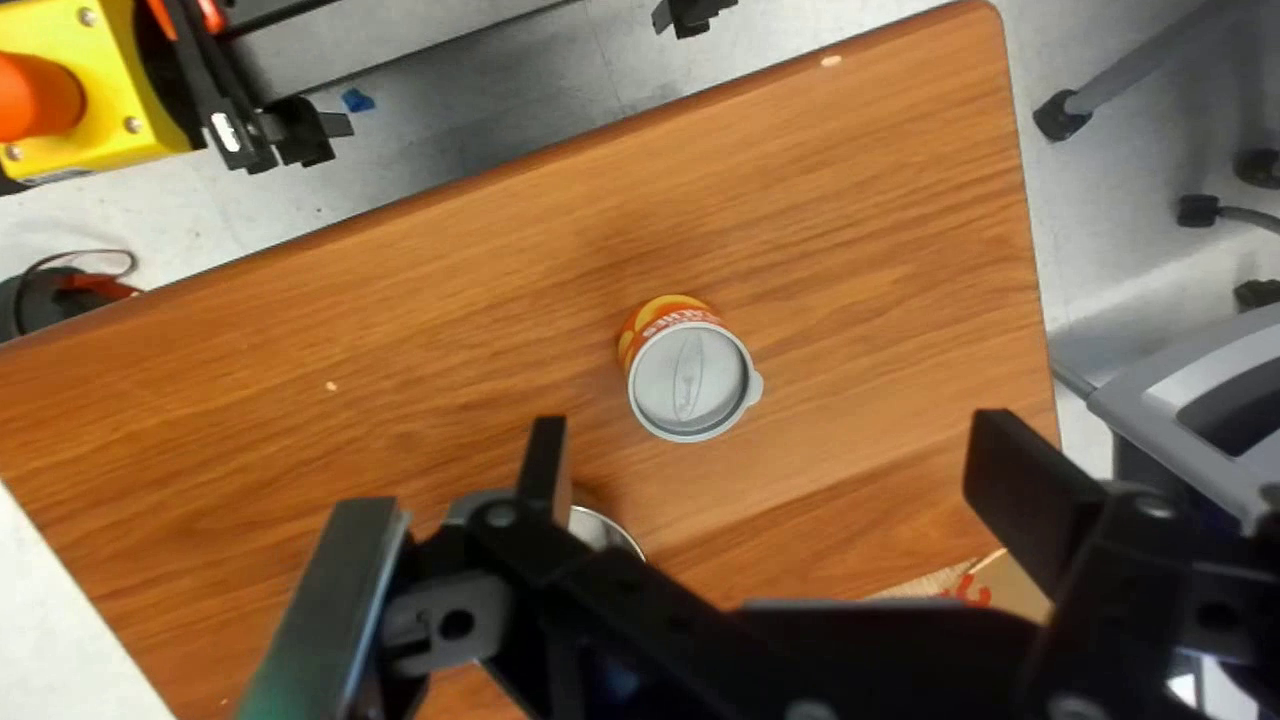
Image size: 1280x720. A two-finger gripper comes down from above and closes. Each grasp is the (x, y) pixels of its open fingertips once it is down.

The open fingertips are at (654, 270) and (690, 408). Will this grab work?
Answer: No

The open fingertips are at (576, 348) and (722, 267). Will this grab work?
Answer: No

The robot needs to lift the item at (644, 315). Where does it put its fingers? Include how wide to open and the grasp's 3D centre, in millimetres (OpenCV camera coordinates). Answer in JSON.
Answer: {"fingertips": [[611, 397], [751, 327]], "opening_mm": 85, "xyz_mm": [22, 0, 402]}

